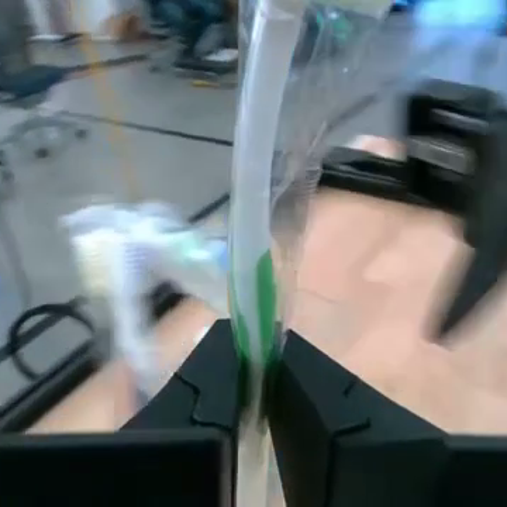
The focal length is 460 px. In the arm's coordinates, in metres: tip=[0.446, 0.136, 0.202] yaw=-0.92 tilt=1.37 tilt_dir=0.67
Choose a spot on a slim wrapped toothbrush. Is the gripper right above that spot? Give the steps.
Slim wrapped toothbrush: pixel (249, 268)
Going straight down, the gripper lands at: (250, 337)
Gap right in the image: about 0.000 m
Gap up in the image: about -0.013 m (as if seen from straight overhead; perspective puts the point's pixel above the landing spot)
Image right, in the arm's axes = (cos(yaw), sin(yaw)) = (cos(-0.92), sin(-0.92)) = (0.606, -0.796)
Image up, in the arm's axes = (-sin(yaw), cos(yaw)) = (0.796, 0.606)
Move = gap right * image right + gap up * image up = 0.000 * (0.606, -0.796) + (-0.013) * (0.796, 0.606) = (-0.010, -0.008) m
New position = tip + move = (0.446, 0.136) + (-0.010, -0.008) = (0.436, 0.128) m
Length of the move = sqrt((-0.010)^2 + (-0.008)^2) = 0.013 m
Lined up (within 0.02 m)? 0.013 < 0.02, so yes
